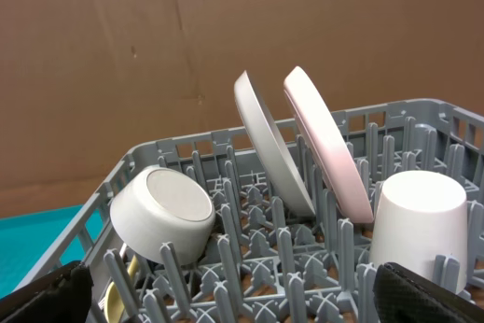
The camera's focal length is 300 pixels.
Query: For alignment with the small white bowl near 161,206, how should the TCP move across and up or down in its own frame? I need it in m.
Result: 0.070 metres to the left and 0.088 metres down
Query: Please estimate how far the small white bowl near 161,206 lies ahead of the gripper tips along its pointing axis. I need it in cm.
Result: 18.2 centimetres
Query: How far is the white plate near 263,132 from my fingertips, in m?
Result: 0.195 metres
